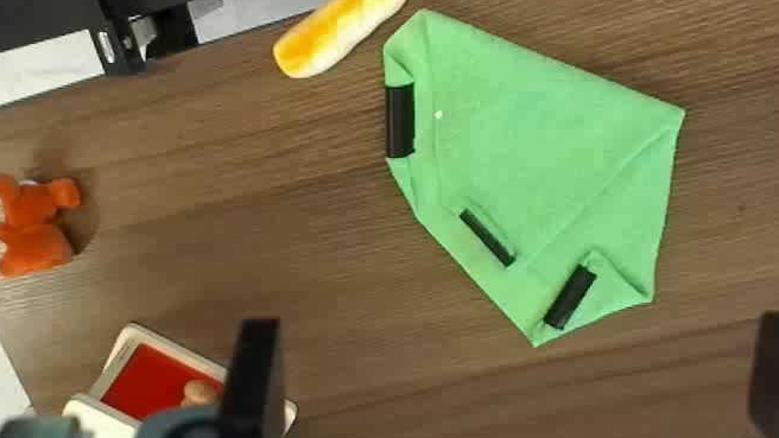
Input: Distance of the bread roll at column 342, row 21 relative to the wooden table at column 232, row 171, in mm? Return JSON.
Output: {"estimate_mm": 136}
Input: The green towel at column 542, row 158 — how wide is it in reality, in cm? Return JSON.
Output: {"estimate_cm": 18.7}
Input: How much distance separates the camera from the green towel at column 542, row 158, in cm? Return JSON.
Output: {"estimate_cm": 57.1}
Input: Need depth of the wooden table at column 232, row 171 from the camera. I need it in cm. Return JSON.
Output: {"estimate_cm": 62.0}
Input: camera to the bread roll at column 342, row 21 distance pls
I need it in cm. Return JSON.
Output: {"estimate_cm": 55.7}
